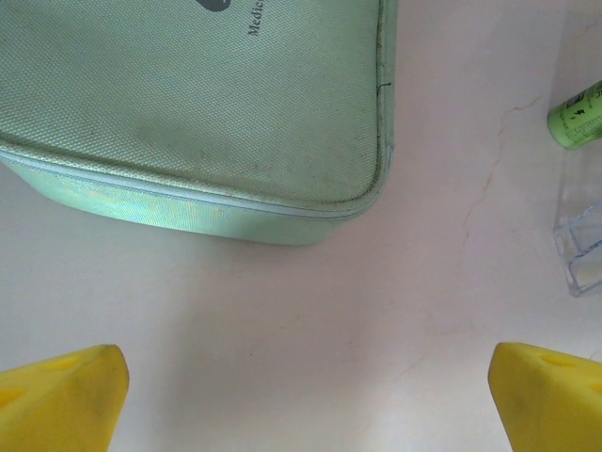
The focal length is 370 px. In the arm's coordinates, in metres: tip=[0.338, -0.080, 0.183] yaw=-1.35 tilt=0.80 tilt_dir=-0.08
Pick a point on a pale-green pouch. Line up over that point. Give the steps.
Pale-green pouch: pixel (197, 94)
Spot straight below the gripper: (236, 351)
Gap right in the picture ~ -0.036 m
Gap up in the picture ~ 0.125 m
Picture right, in the arm's axes = (cos(yaw), sin(yaw)) = (cos(-1.35), sin(-1.35)) = (0.219, -0.976)
Picture up, in the arm's axes = (-sin(yaw), cos(yaw)) = (0.976, 0.219)
Move = gap right * picture right + gap up * picture up = -0.036 * (0.219, -0.976) + 0.125 * (0.976, 0.219) = (0.114, 0.063) m
New position = tip + move = (0.338, -0.080) + (0.114, 0.063) = (0.452, -0.017) m
Length of the move = sqrt(0.114**2 + 0.063**2) = 0.130 m
Lined up already (within 0.02 m)? 0.130 >= 0.02, so no
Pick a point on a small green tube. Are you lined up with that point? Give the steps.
Small green tube: pixel (578, 114)
Spot straight below the gripper: (236, 351)
Gap right in the picture ~ 0.315 m
Gap up in the picture ~ 0.212 m
Picture right, in the arm's axes = (cos(yaw), sin(yaw)) = (cos(-1.35), sin(-1.35)) = (0.219, -0.976)
Picture up, in the arm's axes = (-sin(yaw), cos(yaw)) = (0.976, 0.219)
Move = gap right * picture right + gap up * picture up = 0.315 * (0.219, -0.976) + 0.212 * (0.976, 0.219) = (0.276, -0.261) m
New position = tip + move = (0.338, -0.080) + (0.276, -0.261) = (0.614, -0.341) m
Length of the move = sqrt(0.276**2 + (-0.261)**2) = 0.380 m
Lined up (within 0.02 m)? 0.380 >= 0.02, so no
